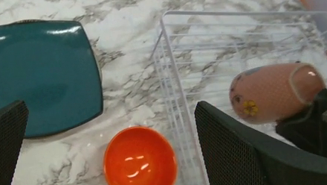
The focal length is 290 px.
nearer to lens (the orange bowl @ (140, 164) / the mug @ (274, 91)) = The mug
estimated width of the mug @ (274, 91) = 7.0 cm
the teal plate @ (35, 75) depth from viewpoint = 45.1 cm
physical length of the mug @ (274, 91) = 11.9 cm
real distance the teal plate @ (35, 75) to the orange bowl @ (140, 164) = 21.2 cm
